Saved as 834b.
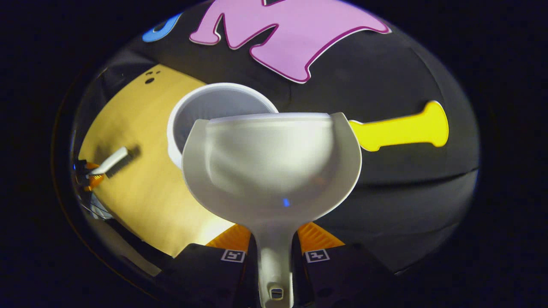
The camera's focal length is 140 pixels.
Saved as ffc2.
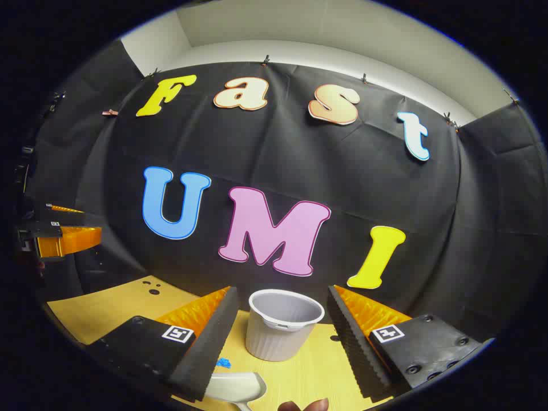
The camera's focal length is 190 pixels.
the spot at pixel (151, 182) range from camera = 66.8 centimetres
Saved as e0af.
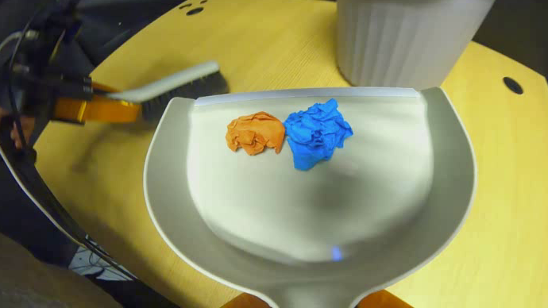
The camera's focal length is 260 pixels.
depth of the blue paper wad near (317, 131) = 18.1 centimetres
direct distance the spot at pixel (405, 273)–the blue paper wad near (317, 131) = 12.2 centimetres
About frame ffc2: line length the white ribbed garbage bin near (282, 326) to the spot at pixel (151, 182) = 77.6 centimetres
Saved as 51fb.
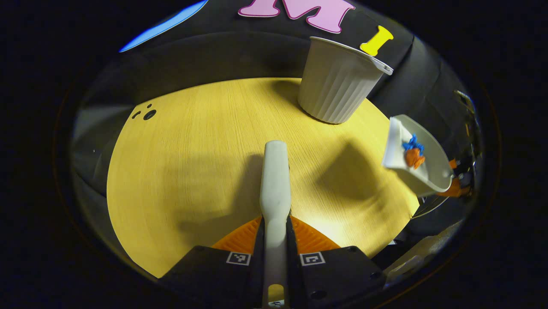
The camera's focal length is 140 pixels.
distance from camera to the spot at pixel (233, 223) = 17.8 centimetres
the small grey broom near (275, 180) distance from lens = 13.9 centimetres
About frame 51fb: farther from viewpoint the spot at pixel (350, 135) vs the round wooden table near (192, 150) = the spot at pixel (350, 135)
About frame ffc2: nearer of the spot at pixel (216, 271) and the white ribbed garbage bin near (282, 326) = the white ribbed garbage bin near (282, 326)
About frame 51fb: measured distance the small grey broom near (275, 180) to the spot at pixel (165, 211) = 20.4 centimetres
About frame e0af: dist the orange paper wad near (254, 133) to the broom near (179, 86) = 20.4 centimetres
